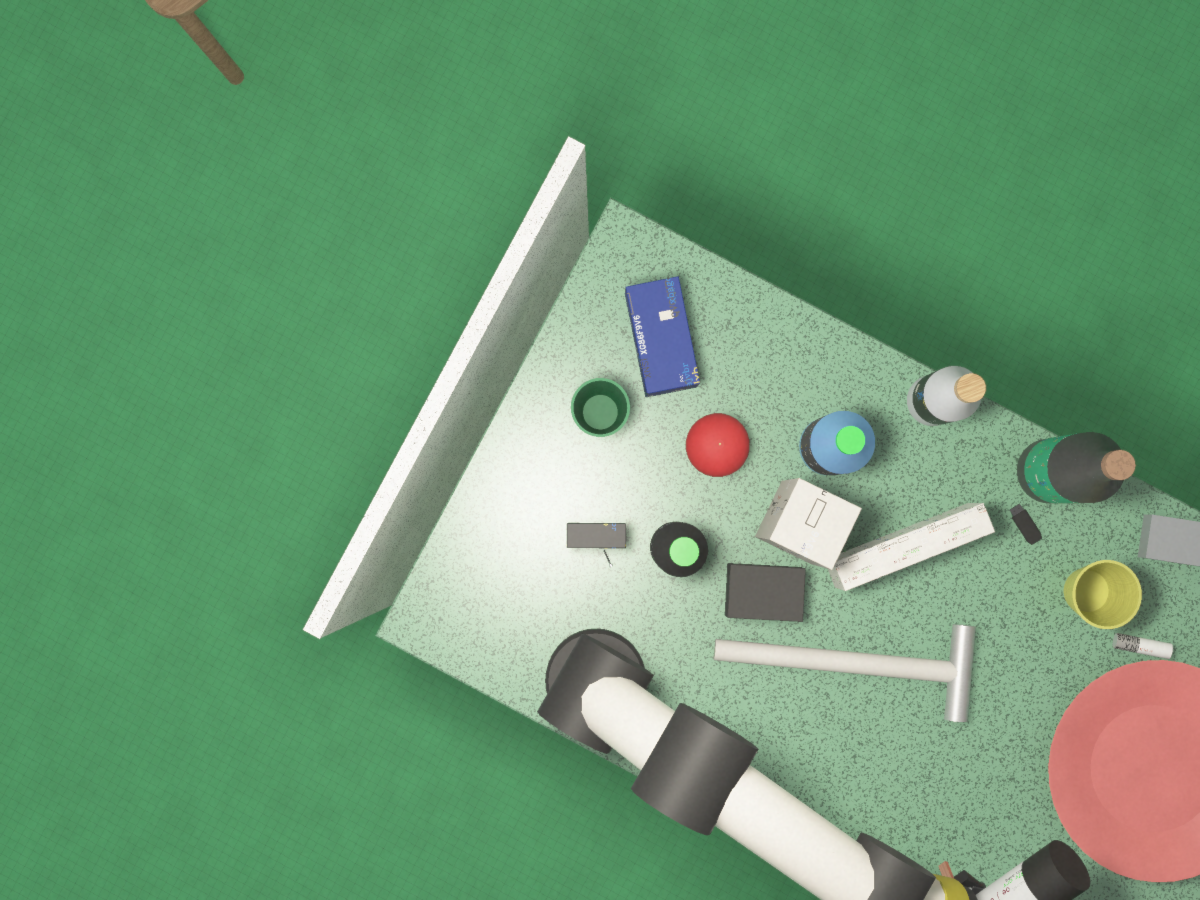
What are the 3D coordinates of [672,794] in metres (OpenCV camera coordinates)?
(0.069, 0.327, 1.792)

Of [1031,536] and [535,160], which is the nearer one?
[1031,536]

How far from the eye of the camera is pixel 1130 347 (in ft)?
10.293

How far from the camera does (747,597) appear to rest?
214.1 centimetres

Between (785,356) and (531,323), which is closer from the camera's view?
(785,356)

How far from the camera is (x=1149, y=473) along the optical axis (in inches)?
123.26

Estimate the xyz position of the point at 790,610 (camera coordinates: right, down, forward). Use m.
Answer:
(0.216, 0.182, 2.140)

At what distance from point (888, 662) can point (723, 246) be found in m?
1.144

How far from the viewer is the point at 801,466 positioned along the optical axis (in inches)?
86.55

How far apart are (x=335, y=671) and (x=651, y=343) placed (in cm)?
121.2

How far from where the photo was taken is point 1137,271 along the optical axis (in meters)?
3.141

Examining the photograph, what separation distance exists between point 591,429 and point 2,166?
1472mm

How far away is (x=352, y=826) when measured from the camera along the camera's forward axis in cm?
311.3

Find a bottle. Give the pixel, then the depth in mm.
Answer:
[945, 396], 2028 mm

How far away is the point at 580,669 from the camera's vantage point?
1.977 meters

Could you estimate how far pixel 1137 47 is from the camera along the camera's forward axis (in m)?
3.153

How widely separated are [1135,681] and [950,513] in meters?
0.296
